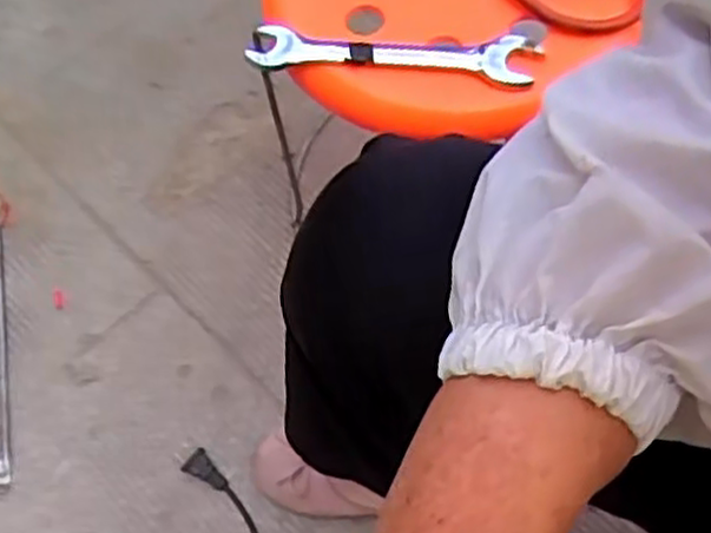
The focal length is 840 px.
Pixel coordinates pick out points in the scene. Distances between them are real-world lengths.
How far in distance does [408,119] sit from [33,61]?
603 mm

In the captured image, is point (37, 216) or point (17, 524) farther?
point (37, 216)

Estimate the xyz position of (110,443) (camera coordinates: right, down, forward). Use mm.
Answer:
(-227, 165, 786)

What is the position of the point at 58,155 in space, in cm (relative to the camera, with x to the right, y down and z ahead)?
(-31.8, -11.8, 94.1)

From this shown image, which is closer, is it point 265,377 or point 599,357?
point 599,357

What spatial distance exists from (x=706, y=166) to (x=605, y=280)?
0.05m

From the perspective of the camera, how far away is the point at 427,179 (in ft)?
1.25

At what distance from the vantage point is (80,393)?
81.2 cm

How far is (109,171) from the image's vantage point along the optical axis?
3.047ft

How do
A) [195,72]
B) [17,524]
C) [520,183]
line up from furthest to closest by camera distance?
[195,72], [17,524], [520,183]

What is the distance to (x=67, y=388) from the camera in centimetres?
81.5

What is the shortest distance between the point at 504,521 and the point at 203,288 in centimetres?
66.6

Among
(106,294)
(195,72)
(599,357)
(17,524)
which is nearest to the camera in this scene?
(599,357)

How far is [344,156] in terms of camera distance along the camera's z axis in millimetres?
876

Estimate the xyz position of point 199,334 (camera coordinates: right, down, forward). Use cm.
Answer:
(-15.0, 6.7, 82.6)

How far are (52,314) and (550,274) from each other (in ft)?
2.33

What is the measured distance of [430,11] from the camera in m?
0.69

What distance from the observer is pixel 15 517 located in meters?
0.76

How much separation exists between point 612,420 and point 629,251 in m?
0.05

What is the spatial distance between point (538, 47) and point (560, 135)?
34.8cm

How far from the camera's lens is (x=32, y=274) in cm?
86.9

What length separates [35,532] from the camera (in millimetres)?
752

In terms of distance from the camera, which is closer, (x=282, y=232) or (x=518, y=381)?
(x=518, y=381)
